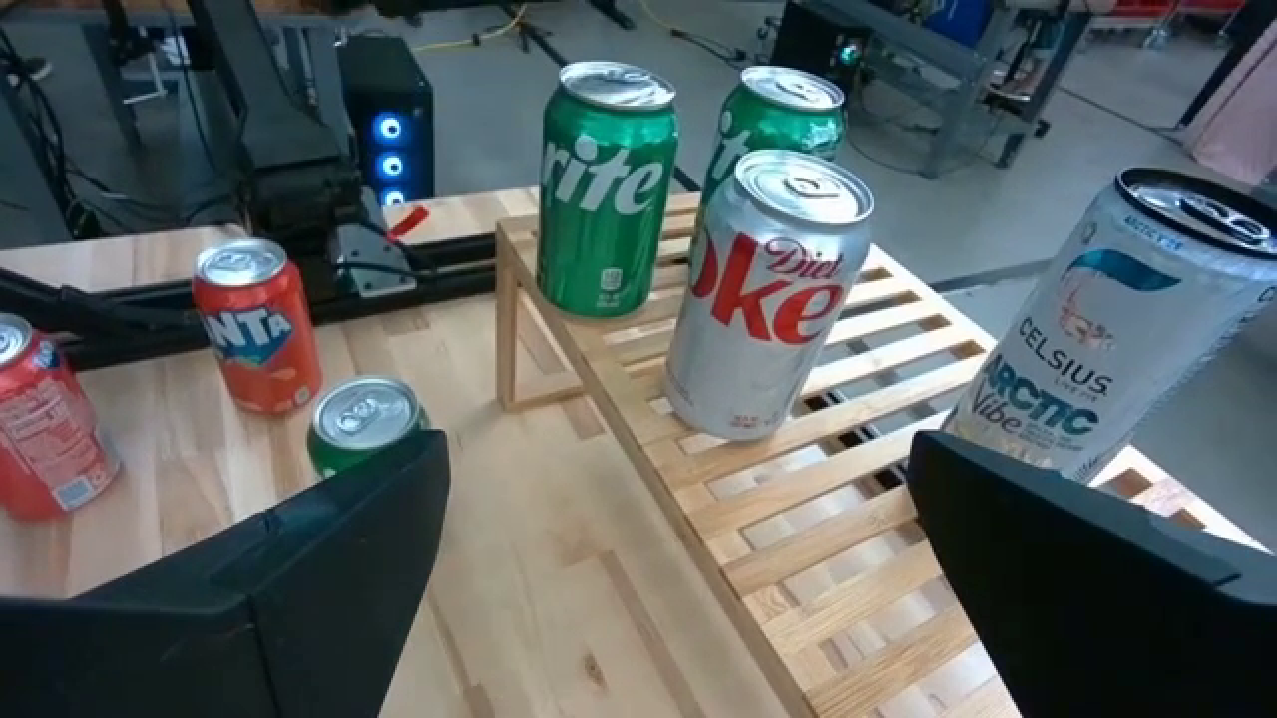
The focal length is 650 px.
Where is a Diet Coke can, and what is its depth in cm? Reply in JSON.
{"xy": [783, 242], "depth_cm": 23.2}
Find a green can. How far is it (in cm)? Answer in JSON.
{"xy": [609, 152], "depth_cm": 28.1}
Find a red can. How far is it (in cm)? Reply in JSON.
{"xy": [250, 296], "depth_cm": 41.7}
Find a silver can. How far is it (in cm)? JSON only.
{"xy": [1154, 286], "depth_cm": 19.5}
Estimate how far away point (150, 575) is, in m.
0.061
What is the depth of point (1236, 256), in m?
0.184
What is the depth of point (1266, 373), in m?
2.244
